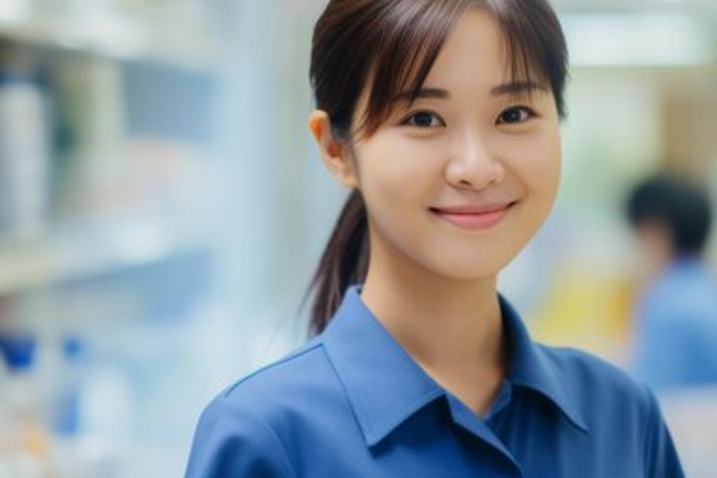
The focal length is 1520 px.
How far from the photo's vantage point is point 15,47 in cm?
330

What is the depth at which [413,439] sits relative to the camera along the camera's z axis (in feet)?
4.86

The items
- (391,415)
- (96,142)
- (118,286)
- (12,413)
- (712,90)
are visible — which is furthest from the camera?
(712,90)

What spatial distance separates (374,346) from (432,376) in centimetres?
7

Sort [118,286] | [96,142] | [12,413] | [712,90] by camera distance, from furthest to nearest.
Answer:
[712,90]
[118,286]
[96,142]
[12,413]

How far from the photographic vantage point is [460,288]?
1555mm

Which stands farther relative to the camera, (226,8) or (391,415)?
(226,8)

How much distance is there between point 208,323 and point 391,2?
2817 mm

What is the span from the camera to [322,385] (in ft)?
4.92

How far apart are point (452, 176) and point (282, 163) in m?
3.27

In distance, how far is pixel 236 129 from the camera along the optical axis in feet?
14.4

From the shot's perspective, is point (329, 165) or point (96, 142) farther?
point (96, 142)

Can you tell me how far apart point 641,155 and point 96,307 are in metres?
12.3

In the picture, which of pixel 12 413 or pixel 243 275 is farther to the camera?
pixel 243 275

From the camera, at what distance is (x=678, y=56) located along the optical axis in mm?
15335

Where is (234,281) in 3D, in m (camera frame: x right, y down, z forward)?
(-0.35, 0.12, 4.30)

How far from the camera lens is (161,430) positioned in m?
3.72

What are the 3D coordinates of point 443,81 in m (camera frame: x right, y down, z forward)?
(0.08, -0.15, 1.45)

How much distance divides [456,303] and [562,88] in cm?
25

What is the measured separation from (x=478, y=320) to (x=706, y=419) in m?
2.89

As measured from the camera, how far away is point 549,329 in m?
9.12

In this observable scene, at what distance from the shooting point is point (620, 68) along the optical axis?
1560 centimetres

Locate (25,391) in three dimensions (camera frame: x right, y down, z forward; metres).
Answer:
(-0.61, 0.28, 2.79)
